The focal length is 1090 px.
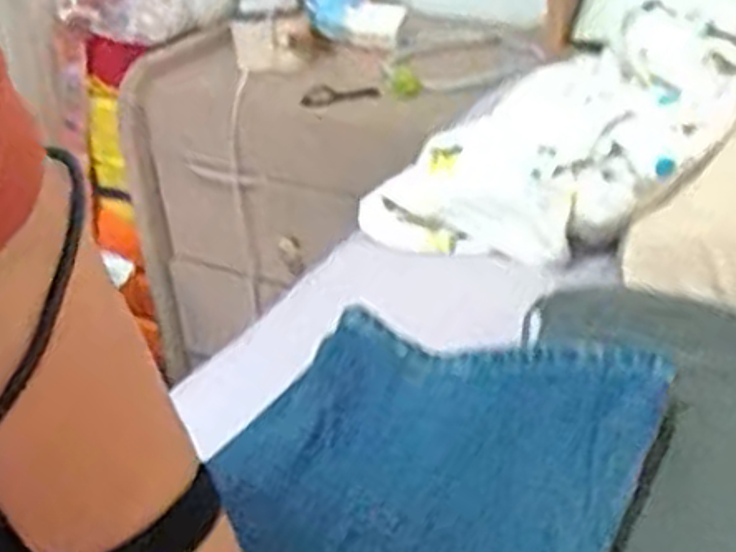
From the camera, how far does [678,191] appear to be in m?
0.740

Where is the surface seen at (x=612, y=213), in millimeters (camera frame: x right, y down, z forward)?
(167, -43, 762)

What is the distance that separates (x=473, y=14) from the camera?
1.280 meters

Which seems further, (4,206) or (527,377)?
(527,377)

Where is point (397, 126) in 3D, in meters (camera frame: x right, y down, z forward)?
(0.028, -0.150, 1.115)

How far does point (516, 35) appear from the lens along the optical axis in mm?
1238

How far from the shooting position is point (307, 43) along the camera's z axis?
1218 millimetres

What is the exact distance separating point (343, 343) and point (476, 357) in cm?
8.1

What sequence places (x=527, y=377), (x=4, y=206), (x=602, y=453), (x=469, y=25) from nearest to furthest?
(x=4, y=206), (x=602, y=453), (x=527, y=377), (x=469, y=25)

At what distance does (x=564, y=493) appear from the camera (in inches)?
21.08

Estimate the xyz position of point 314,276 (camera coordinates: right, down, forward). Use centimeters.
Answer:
(-4.2, 0.0, 84.2)

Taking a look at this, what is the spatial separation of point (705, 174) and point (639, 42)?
158mm

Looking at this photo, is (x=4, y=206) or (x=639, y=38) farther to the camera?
(x=639, y=38)

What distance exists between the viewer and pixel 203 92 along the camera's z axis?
1215 mm

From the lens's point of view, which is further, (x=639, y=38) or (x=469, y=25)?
(x=469, y=25)

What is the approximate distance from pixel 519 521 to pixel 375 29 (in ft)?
2.787

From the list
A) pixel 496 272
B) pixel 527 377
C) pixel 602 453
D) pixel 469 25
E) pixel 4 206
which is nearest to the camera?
pixel 4 206

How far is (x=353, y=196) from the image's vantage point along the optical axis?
3.717 feet

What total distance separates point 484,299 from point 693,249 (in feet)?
0.489

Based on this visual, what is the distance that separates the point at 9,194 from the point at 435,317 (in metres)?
0.511

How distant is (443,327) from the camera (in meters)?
0.807

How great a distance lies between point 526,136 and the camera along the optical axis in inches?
31.64

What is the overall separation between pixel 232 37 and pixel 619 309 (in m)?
0.691
